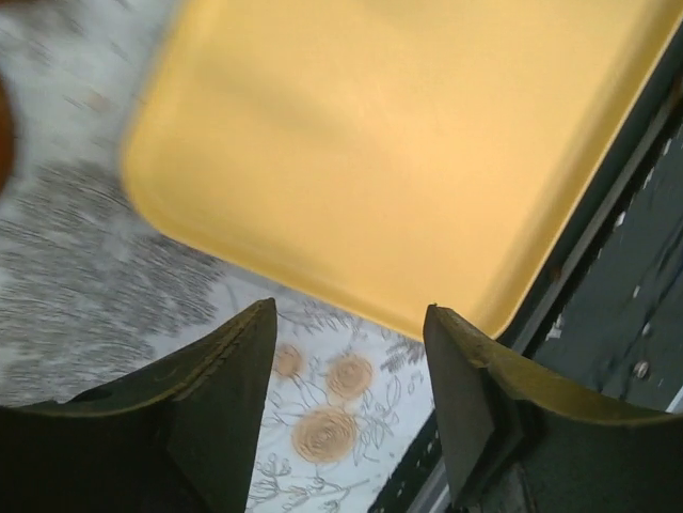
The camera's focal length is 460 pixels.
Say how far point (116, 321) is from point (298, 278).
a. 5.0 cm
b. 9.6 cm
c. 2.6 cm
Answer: b
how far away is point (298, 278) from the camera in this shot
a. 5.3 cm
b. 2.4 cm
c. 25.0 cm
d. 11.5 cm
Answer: c
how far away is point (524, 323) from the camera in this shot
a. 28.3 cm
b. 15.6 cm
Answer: a
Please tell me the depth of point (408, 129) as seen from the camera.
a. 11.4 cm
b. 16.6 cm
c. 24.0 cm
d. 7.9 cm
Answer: c
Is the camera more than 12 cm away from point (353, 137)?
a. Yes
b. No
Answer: a
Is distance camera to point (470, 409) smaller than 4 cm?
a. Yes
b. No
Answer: b
